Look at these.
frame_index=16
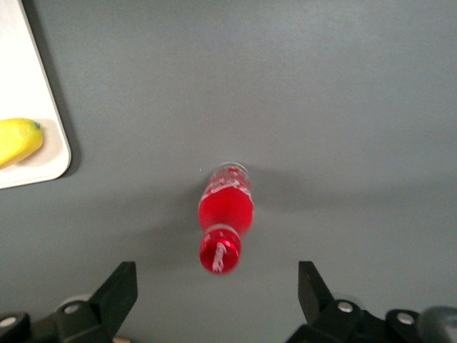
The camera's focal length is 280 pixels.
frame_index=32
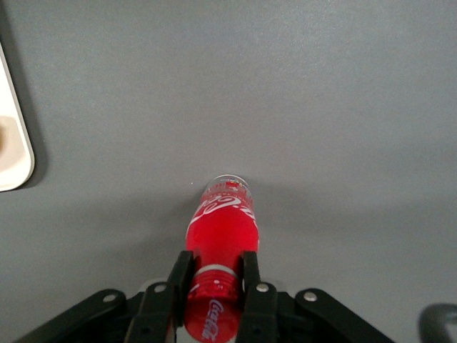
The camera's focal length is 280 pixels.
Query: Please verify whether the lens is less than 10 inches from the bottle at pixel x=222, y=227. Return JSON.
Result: {"result": true}
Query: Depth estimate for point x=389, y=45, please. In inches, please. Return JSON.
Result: {"result_in": 10.4}
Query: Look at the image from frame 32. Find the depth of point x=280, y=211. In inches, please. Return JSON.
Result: {"result_in": 11.6}
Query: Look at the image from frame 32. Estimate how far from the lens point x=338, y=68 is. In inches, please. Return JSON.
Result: {"result_in": 10.5}
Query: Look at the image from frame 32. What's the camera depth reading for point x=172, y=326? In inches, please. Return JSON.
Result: {"result_in": 4.0}
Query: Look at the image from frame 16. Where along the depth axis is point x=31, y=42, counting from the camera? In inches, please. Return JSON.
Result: {"result_in": 12.0}
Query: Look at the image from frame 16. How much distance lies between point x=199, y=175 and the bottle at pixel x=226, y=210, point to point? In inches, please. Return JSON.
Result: {"result_in": 5.7}
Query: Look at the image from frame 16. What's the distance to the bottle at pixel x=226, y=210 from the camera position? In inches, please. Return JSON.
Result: {"result_in": 8.2}
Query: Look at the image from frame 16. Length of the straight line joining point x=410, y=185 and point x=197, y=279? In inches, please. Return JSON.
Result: {"result_in": 12.2}
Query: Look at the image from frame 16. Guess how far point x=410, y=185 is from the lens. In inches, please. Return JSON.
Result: {"result_in": 13.7}
